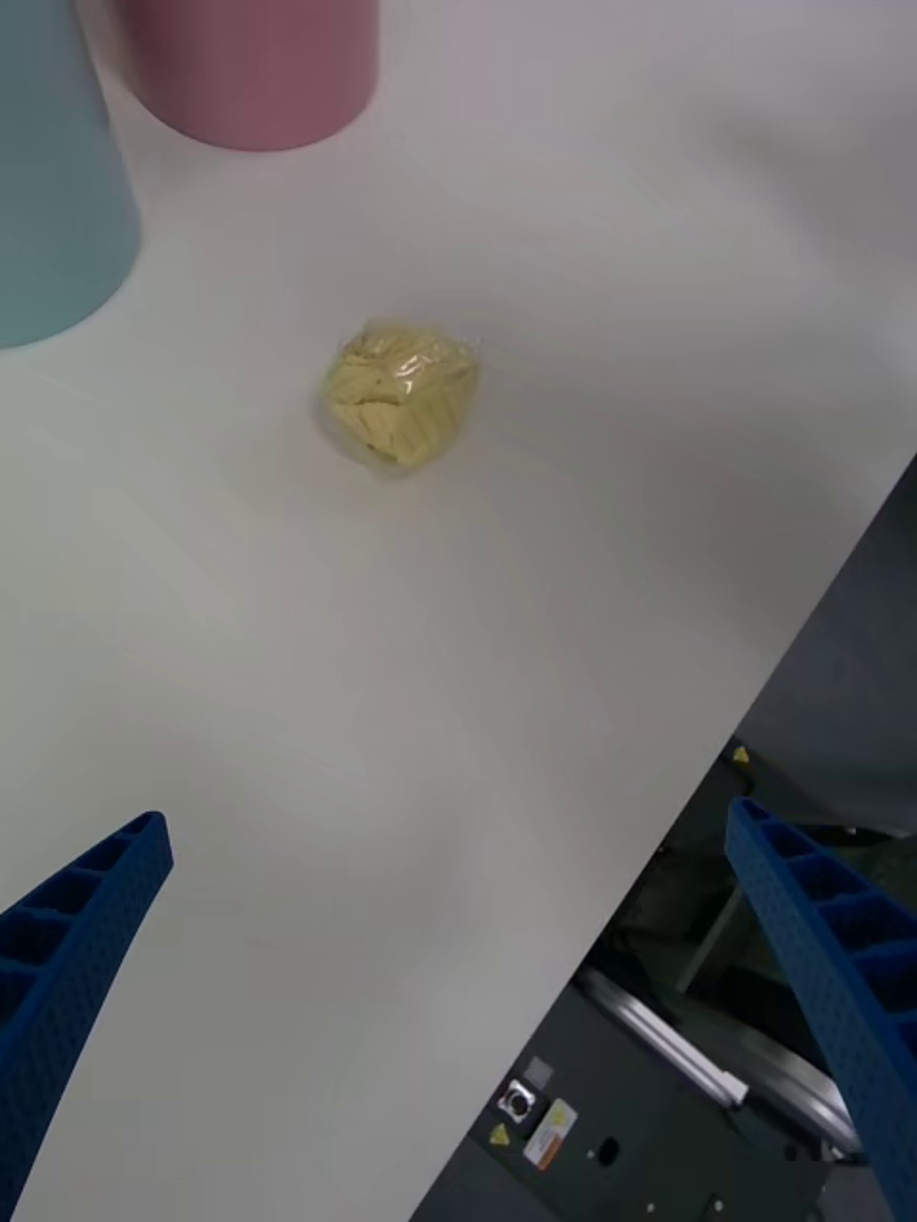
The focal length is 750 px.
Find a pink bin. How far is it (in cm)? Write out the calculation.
Position in the image: (234, 73)
Edges: (134, 75), (375, 75)
Size in pixels = 375 - 134 = 241 px
Physical size ~ 13.1 cm
Distance = focal length * physical size / size in pixels = 750 * 13.1 / 241 = 40.8 cm
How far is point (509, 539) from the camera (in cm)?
37.0
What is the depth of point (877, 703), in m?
1.326
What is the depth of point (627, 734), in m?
0.347
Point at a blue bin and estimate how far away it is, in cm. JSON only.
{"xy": [67, 214], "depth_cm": 33.0}
